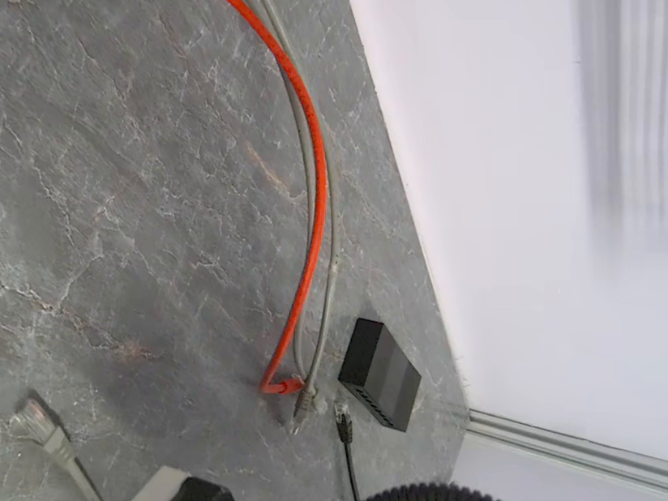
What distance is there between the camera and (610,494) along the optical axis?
0.938 m

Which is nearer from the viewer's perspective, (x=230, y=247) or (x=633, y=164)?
(x=230, y=247)

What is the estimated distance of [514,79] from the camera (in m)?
0.573

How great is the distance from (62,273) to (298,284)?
240 mm

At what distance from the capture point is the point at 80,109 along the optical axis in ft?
0.908

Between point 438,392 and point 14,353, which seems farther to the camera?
point 438,392

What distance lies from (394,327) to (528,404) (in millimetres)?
387

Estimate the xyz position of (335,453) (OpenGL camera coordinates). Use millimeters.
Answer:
(-4, -195, -575)

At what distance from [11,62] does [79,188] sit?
0.070 metres

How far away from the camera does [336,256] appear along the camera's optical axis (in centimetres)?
53.9

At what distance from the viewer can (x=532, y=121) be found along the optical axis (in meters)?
0.599

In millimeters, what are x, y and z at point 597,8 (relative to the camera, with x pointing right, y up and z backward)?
(197, 179, -510)

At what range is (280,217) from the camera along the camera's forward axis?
454mm

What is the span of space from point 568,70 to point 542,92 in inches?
1.04

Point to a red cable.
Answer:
[296,82]

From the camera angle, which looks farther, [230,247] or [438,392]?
[438,392]

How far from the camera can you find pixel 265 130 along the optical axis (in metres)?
0.426

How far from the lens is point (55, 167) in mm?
266
